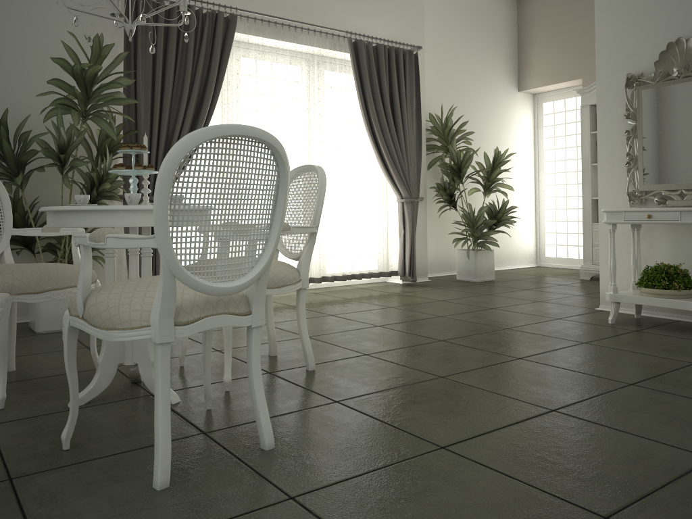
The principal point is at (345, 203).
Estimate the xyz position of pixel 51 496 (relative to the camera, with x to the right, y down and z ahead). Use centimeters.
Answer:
(-83, 83, 168)

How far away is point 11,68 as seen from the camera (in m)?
4.50

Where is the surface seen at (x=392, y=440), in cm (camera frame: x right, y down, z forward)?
(16, 82, 207)

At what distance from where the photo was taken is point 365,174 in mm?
6423

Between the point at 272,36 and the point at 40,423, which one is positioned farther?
the point at 272,36

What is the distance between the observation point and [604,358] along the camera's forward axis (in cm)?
319

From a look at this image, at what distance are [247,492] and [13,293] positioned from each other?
4.76ft

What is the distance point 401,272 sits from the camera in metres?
6.41

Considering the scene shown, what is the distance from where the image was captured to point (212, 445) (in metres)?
2.04

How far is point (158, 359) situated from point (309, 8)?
4970mm

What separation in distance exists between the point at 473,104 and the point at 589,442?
6.33m

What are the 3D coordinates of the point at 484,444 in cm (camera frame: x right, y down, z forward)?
(47, 82, 202)

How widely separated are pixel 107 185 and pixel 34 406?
1.98m

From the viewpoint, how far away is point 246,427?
2.21 m

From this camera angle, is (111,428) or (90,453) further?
(111,428)

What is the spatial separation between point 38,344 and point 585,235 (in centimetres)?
571

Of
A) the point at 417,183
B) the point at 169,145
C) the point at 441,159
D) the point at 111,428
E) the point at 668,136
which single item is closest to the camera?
the point at 111,428

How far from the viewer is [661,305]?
12.8 ft

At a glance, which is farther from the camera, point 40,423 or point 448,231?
point 448,231

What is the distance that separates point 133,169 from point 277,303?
2.87 m

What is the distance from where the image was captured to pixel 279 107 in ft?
19.0

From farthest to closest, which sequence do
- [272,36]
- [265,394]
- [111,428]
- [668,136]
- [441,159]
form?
[441,159]
[272,36]
[668,136]
[265,394]
[111,428]

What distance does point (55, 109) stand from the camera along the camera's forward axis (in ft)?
13.8
